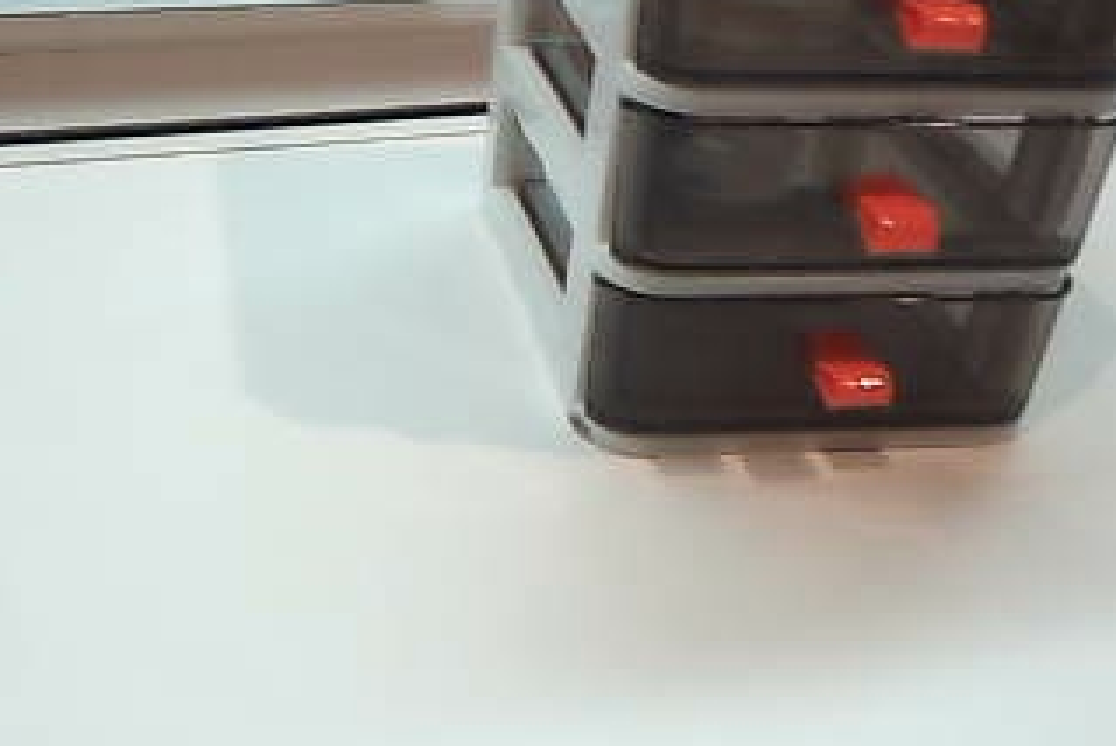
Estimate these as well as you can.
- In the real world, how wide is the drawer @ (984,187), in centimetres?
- roughly 3.8 cm
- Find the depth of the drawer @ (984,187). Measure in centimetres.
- 39.6 cm.
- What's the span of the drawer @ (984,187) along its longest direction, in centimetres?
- Maybe 12.0 cm.
